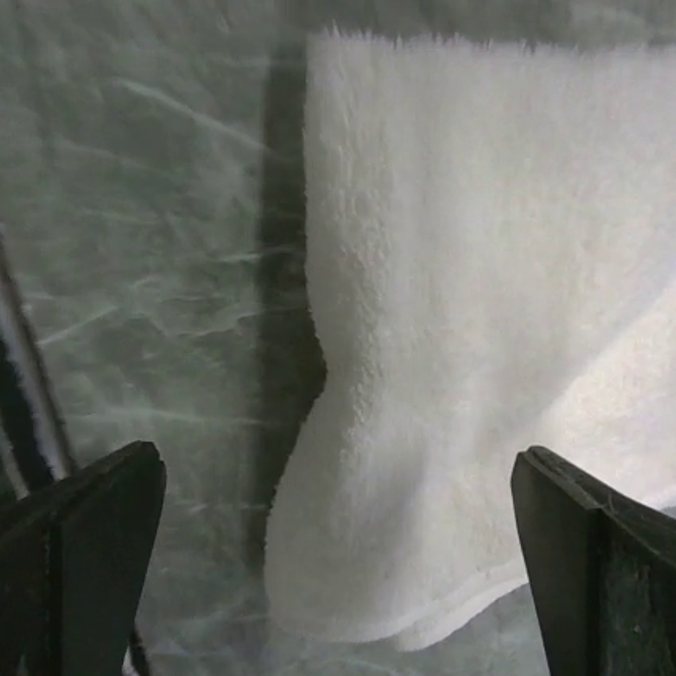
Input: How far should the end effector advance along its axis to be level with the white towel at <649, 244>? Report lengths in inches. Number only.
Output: 2.2
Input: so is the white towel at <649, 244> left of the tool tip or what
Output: no
